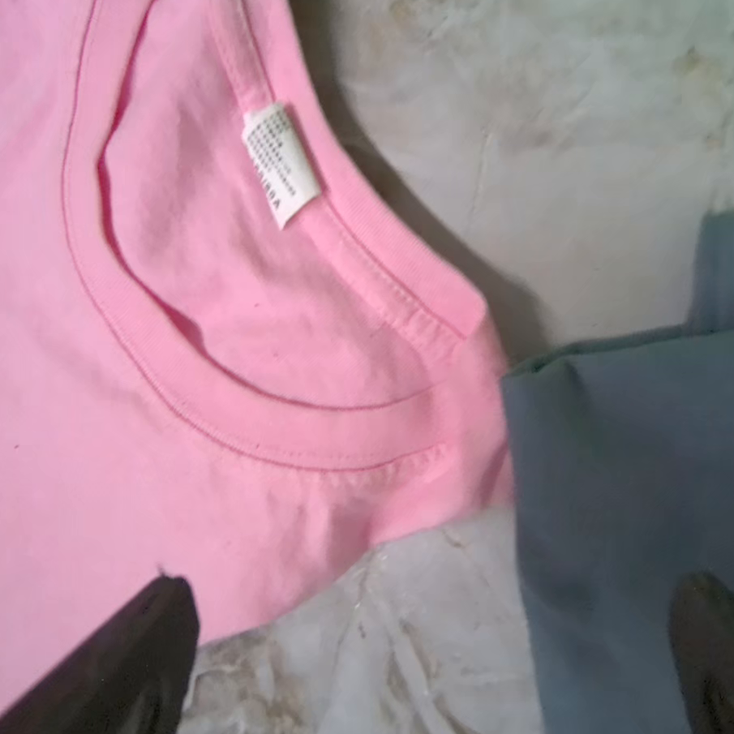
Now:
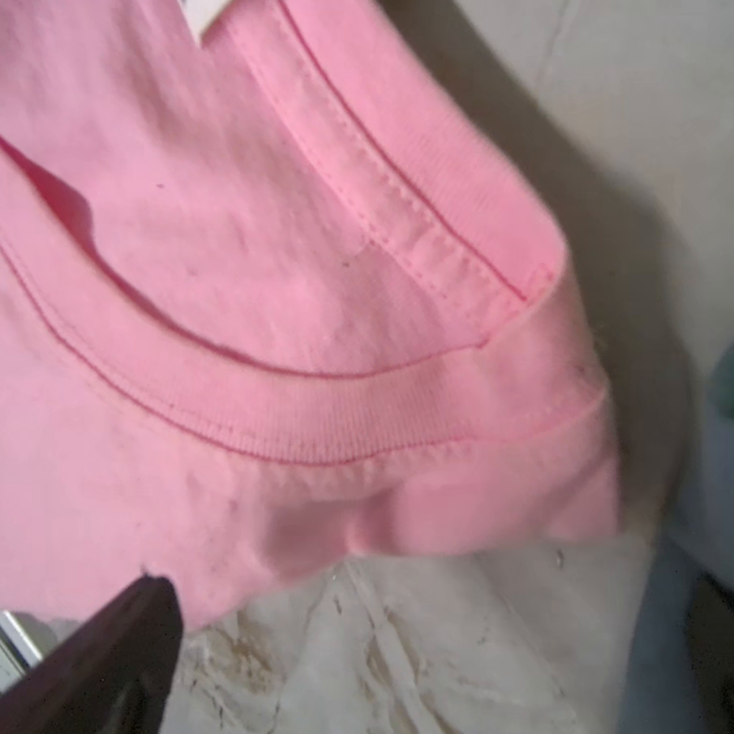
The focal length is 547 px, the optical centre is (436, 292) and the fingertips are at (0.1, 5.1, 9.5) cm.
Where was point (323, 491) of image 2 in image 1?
[361, 489]
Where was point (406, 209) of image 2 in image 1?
[403, 302]
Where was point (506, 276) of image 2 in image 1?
[461, 333]
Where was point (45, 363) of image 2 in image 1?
[164, 435]
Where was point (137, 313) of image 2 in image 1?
[236, 386]
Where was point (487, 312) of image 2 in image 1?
[452, 356]
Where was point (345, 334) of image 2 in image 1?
[372, 379]
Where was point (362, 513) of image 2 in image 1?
[384, 507]
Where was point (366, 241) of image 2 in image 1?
[381, 322]
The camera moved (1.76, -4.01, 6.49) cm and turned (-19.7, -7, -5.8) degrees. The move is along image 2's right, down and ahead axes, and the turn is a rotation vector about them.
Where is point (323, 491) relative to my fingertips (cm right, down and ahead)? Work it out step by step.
In image 1: (361, 489)
Lens distortion: small
Corrected for the turn = (361, 489) rotated by (19.7, 7, 5.8) degrees = (422, 288)
Disparity in y = 288 − 491 = -203 px
Pixels from centre = 288 − 292 = -4 px
Depth = (focal length × move down − pixels from centre × move ahead) / disparity = (547 × (-4.01) − (-4) × 6.49) / (-203) = (-2193.47 − (-25.96)) / (-203) = -2167.51 / (-203) = 10.7 cm
Right of the camera ≈ -2.2 cm
Down from the camera ≈ 3.6 cm
Offset = (right, down, depth) − fingertips = (-2.2, 3.6, 10.7) − (0.1, 5.1, 9.5) = (-2.3, -1.5, 1.2) cm
Is that point where the fingertips would close? no
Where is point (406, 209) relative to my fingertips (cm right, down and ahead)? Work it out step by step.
In image 1: (403, 302)
Lens distortion: small
Corrected for the turn = (403, 302) rotated by (19.7, 7, 5.8) degrees = (480, 107)
Disparity in y = 107 − 209 = -102 px
Pixels from centre = 107 − 292 = -185 px
Depth = (focal length × move down − pixels from centre × move ahead) / disparity = (547 × (-4.01) − (-185) × 6.49) / (-102) = (-2193.47 − (-1200.65)) / (-102) = -992.82 / (-102) = 9.7 cm
Right of the camera = (x − centre x) × depth / focal length = (406 − 436) × 9.7 / 547 = -0.5 cm
Down from the camera = (y − centre y) × depth / focal length = (209 − 292) × 9.7 / 547 = -1.5 cm
Offset = (right, down, depth) − fingertips = (-0.5, -1.5, 9.7) − (0.1, 5.1, 9.5) = (-0.6, -6.6, 0.2) cm
Is that point where the fingertips would close? no
